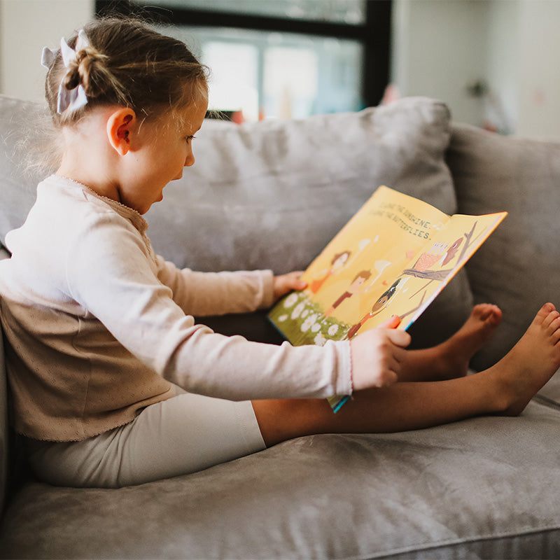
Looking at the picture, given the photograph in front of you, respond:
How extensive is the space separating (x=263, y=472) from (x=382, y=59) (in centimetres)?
342

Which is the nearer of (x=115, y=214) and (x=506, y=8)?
(x=115, y=214)

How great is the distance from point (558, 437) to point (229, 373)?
45cm

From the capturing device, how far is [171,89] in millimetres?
694

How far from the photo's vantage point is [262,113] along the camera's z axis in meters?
3.38

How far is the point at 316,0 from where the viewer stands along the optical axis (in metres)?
3.44

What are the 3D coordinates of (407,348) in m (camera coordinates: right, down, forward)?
(0.24, 0.13, 1.05)

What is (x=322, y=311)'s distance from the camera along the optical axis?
0.87m

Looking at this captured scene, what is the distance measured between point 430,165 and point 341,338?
1.59 feet

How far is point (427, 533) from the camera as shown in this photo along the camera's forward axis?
562 millimetres

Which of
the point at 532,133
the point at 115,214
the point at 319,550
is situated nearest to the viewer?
the point at 319,550

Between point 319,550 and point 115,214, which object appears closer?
point 319,550

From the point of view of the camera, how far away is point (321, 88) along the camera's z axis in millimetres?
3570

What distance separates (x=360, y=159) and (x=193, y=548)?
0.75m

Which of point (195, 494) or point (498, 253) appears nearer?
point (195, 494)

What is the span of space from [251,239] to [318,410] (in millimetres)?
372

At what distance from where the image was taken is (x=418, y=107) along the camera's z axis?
1107mm

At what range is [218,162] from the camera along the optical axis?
102 centimetres

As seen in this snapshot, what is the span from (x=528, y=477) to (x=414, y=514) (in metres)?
0.16

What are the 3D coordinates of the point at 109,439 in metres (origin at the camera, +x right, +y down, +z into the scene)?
(-0.22, 0.20, 0.70)

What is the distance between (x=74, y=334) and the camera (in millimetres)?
681

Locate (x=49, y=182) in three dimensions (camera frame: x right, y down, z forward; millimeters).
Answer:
(-291, -123, 694)

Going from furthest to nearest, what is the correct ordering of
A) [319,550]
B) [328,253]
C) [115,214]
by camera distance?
[328,253] → [115,214] → [319,550]
